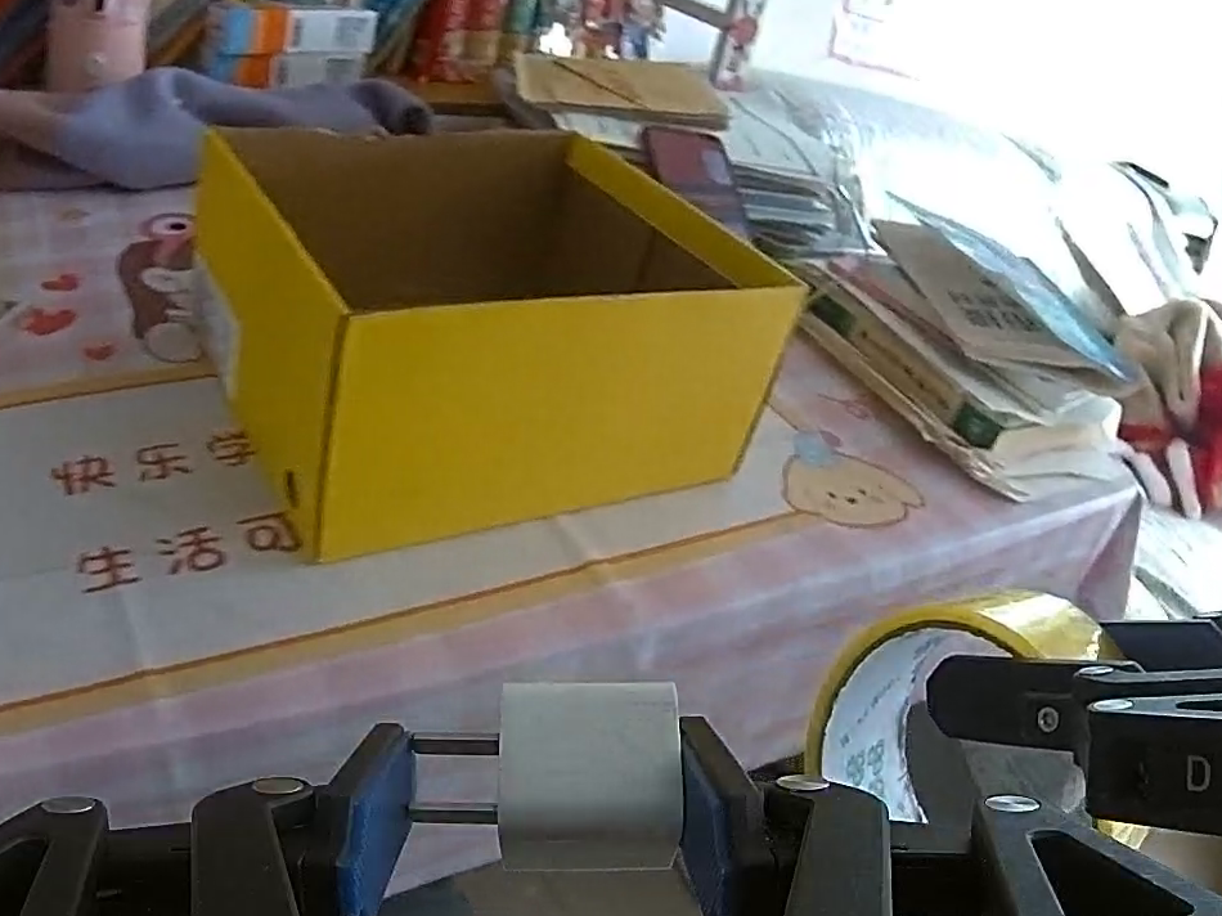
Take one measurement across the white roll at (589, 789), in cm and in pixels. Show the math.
Real size ≈ 2.7 cm
Edge pixels: (589, 683), (589, 867)
Size in the image = 867 − 683 = 184 px
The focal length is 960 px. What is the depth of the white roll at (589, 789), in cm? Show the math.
Distance = focal length × real size / size in the image = 960 × 2.7 / 184 = 14.1 cm
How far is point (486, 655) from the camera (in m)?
0.38
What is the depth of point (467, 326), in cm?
35.5
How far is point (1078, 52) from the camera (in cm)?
162.6
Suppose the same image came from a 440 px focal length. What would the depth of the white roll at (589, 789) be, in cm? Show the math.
Distance = focal length × real size / size in the image = 440 × 2.7 / 184 = 6.5 cm
